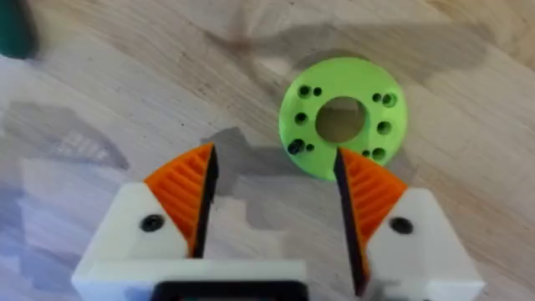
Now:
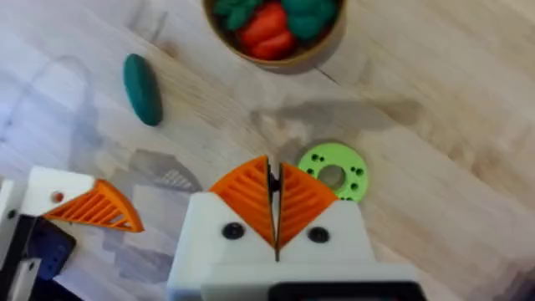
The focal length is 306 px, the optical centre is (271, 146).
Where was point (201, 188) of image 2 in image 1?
[125, 160]
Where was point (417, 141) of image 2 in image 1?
[490, 53]
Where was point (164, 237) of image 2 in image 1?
[82, 233]
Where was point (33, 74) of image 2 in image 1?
out of view
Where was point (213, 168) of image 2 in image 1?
[137, 125]
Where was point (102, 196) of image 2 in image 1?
out of view
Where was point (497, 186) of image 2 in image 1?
out of view
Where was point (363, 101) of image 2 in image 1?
out of view
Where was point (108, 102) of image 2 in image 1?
out of view
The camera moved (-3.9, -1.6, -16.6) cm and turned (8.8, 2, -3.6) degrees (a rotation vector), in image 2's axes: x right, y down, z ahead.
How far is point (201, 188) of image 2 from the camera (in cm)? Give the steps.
Same point in image 1: (125, 160)
Lens distortion: small
Corrected for the turn = (125, 160) rotated by (-8.8, -2, 3.6) degrees = (107, 198)
Disparity in x = 107 - 201 = -94 px
Pixels from centre = 107 - 271 = -164 px
Depth = (focal length · move right - pixels from centre · move ahead) / disparity = (306 · (-3.9) - (-164) · (-16.6)) / (-94) = (-1193.4 - 2722.4) / (-94) = -3915.8 / (-94) = 41.7 cm
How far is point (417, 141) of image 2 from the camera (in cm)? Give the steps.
Same point in image 1: (490, 53)
Lens distortion: small
Corrected for the turn = (490, 53) rotated by (-8.8, -2, 3.6) degrees = (472, 117)
Disparity in x = 472 - 417 = 55 px
Pixels from centre = 472 - 271 = 201 px
Depth = (focal length · move right - pixels from centre · move ahead) / disparity = (306 · (-3.9) - 201 · (-16.6)) / 55 = (-1193.4 - (-3336.6)) / 55 = 2143.2 / 55 = 39.0 cm
